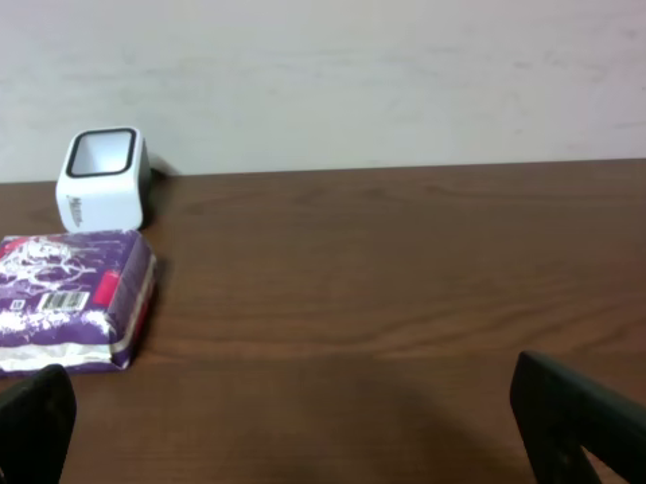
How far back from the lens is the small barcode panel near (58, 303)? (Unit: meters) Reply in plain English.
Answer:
From the viewpoint of this photo, the small barcode panel near (58, 303) is 0.284 m away.
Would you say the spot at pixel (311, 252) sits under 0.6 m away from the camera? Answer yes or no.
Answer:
Yes
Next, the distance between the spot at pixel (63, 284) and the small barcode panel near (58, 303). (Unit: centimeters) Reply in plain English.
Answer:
Going straight from the spot at pixel (63, 284) to the small barcode panel near (58, 303) covers 1.8 cm.
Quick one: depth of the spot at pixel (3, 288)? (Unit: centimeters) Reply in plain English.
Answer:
The spot at pixel (3, 288) appears at a camera distance of 28.8 cm.
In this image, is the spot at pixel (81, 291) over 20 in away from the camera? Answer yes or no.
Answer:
No
